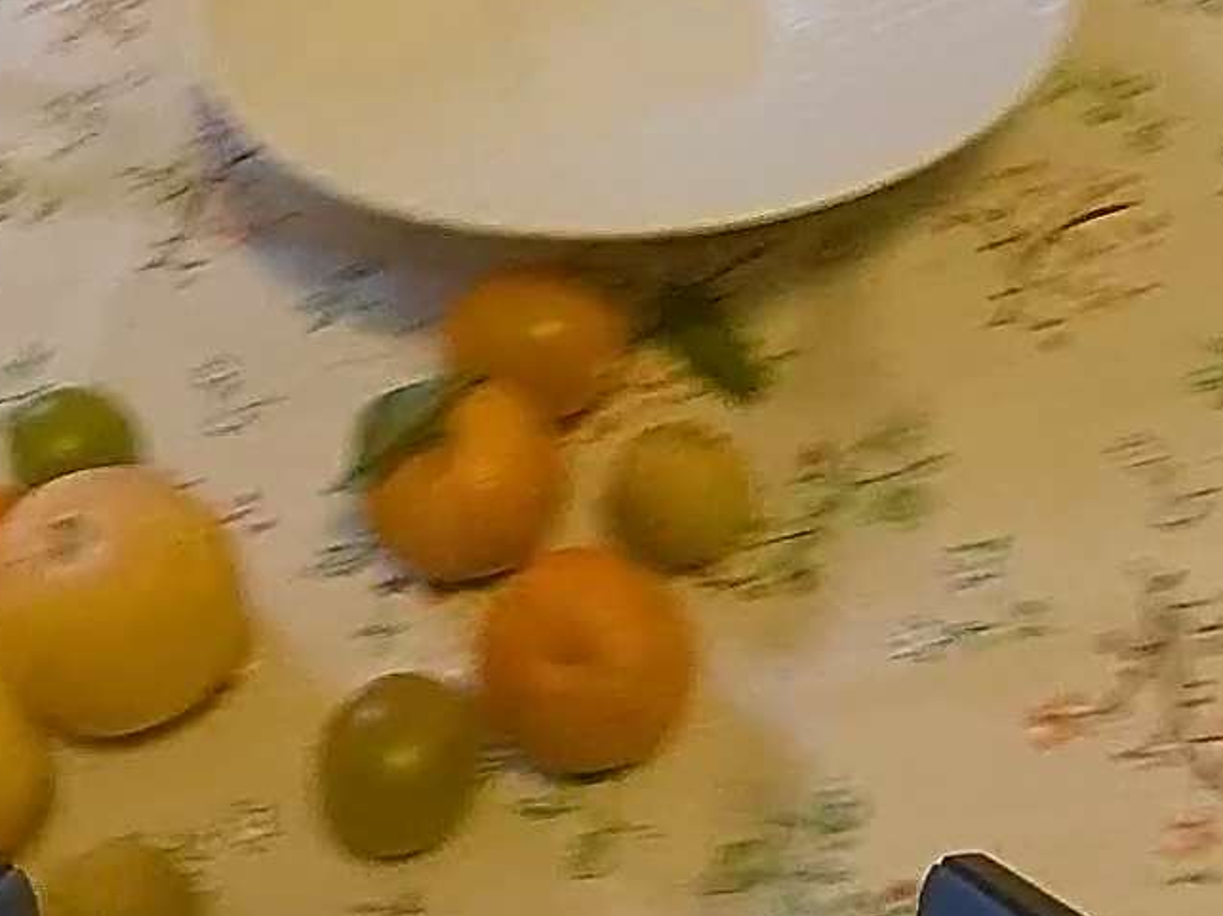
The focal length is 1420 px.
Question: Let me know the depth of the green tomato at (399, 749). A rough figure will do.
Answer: Around 9 inches

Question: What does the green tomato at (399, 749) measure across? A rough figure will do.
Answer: Around 1 inch

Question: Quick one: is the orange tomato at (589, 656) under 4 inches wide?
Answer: Yes

